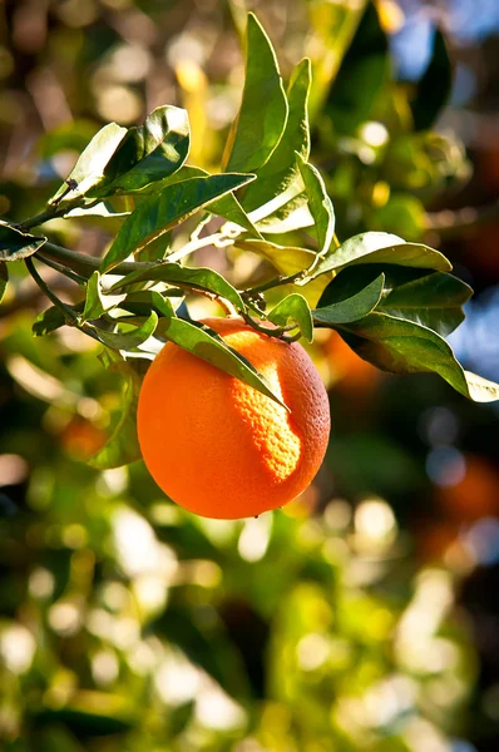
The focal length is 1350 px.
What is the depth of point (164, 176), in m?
0.512
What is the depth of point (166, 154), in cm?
51.4
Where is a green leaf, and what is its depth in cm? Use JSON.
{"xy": [257, 105], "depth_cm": 56.7}
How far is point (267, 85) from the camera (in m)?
0.564
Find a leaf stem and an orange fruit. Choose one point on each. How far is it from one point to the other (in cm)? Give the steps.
Leaf stem: pixel (50, 293), depth: about 51.1 cm
Orange fruit: pixel (233, 425), depth: about 51.2 cm
Difference in the image plane: about 8.5 cm
Depth difference = 51.2 - 51.1 = 0.1 cm
Distance = sqrt(difference in the image plane^2 + depth difference^2) = sqrt(8.5^2 + 0.1^2) = 8.5 cm
